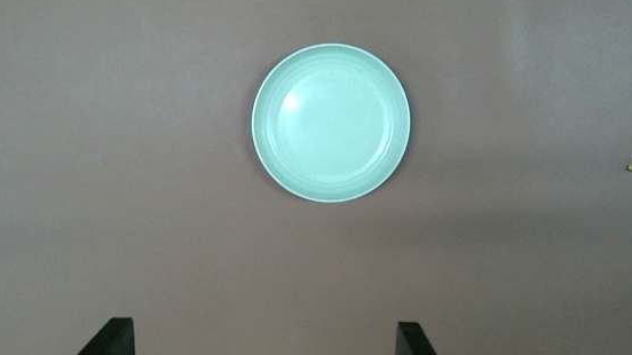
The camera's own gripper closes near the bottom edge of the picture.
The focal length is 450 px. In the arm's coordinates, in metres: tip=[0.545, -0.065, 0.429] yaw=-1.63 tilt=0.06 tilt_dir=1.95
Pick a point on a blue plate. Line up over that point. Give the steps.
Blue plate: pixel (330, 109)
Spot straight below the gripper: (303, 187)
Gap right in the image ≈ 0.036 m
Gap up in the image ≈ 0.101 m
Image right, in the arm's axes = (cos(yaw), sin(yaw)) = (cos(-1.63), sin(-1.63)) = (-0.059, -0.998)
Image up, in the arm's axes = (-sin(yaw), cos(yaw)) = (0.998, -0.059)
Move = gap right × image right + gap up × image up = 0.036 × (-0.059, -0.998) + 0.101 × (0.998, -0.059) = (0.099, -0.042) m
New position = tip + move = (0.545, -0.065) + (0.099, -0.042) = (0.644, -0.107) m
Distance to move = √(0.099² + (-0.042)²) = 0.108 m
Lined up to begin with (within 0.02 m)? 0.108 ≥ 0.02, so no
